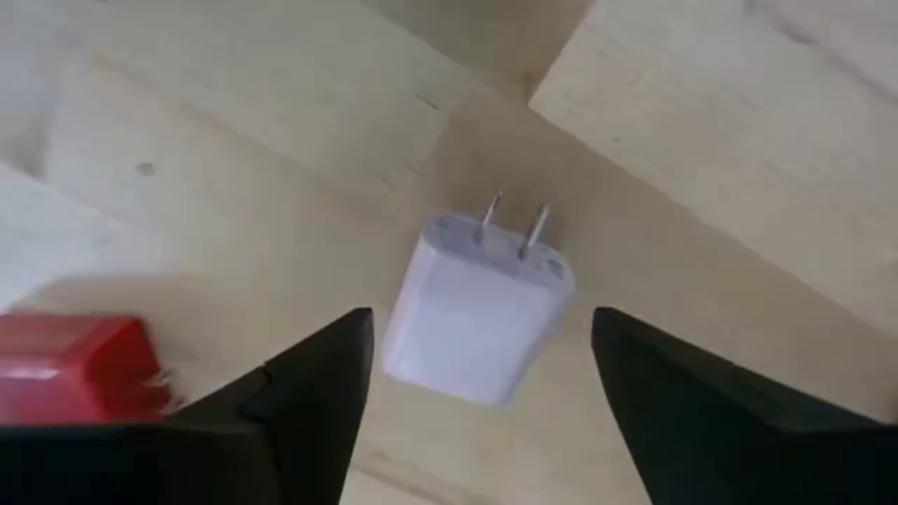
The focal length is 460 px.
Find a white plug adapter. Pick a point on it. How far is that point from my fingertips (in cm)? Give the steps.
Where the fingertips would meet: at (491, 326), depth ≈ 10.9 cm
White plug adapter: at (477, 303), depth ≈ 10.3 cm
Ahead = object depth - fingertip depth = 10.3 - 10.9 = -0.6 cm
Right of the fingertips ≈ -0.4 cm
Down from the fingertips ≈ -0.6 cm
Total distance = √(ahead² + right² + down²) = √((-0.6)² + (-0.4)² + (-0.6)²) = 0.9 cm
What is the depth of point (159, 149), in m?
0.124
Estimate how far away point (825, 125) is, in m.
0.103
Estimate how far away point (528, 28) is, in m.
0.101
